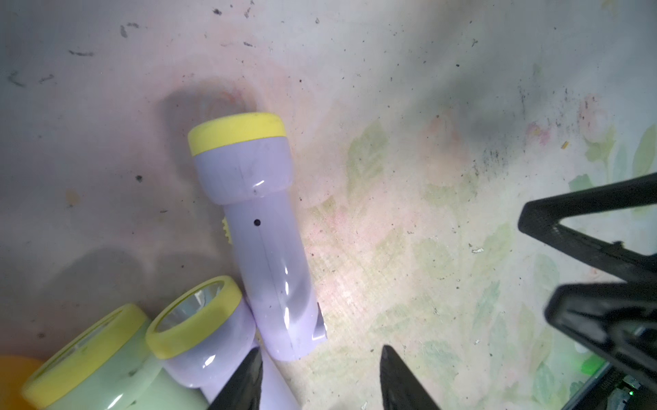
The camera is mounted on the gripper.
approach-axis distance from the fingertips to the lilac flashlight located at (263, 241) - 3.2 centimetres.
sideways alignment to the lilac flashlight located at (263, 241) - Left 2.8 centimetres.
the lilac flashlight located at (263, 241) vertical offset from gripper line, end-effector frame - Up 2.9 centimetres.
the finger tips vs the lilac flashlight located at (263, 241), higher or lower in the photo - Lower.
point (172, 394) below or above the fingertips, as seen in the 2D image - Below.
